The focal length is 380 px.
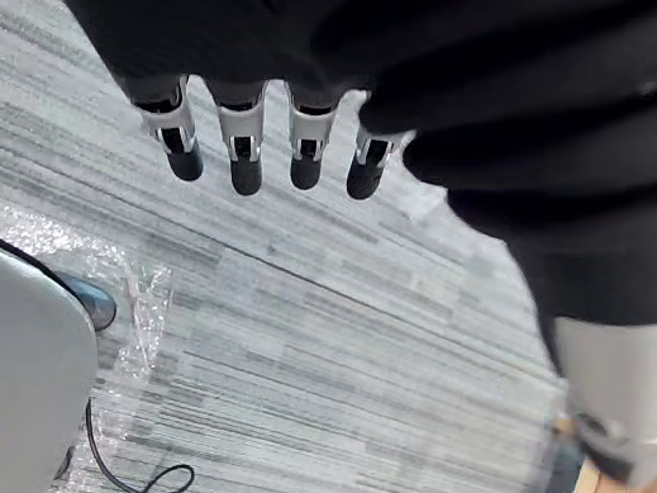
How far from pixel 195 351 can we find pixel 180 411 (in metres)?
0.093

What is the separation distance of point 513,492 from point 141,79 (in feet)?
3.478

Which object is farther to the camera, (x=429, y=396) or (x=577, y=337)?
(x=429, y=396)

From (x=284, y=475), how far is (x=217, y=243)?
1.357ft

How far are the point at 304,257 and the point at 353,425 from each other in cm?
32.3

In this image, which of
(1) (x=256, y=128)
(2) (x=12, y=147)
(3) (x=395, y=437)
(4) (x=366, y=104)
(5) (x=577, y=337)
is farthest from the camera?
(3) (x=395, y=437)

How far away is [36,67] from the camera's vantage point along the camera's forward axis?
0.523 metres

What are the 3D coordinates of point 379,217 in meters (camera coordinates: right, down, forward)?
(0.094, -0.054, 0.726)

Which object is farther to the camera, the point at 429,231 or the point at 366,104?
the point at 429,231

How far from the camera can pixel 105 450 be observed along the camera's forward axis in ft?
1.792

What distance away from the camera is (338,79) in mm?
64

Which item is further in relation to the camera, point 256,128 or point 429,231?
point 429,231

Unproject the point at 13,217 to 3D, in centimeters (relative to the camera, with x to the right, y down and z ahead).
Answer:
(-43.5, -4.0, 51.2)

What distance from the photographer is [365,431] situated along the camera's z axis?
71.7 centimetres

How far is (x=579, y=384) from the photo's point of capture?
0.100m

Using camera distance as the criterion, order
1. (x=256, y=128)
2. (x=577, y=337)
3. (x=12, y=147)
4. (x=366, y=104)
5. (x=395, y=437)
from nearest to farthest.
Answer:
1. (x=366, y=104)
2. (x=577, y=337)
3. (x=256, y=128)
4. (x=12, y=147)
5. (x=395, y=437)

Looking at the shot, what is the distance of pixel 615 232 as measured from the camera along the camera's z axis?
0.212ft

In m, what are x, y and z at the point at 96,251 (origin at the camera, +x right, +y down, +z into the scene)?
(-0.342, 0.008, 0.552)

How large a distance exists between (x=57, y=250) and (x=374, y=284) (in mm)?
512

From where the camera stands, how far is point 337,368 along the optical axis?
27.29 inches

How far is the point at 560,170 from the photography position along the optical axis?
57 mm

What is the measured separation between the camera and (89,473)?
543 millimetres

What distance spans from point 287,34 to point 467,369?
2.796 feet
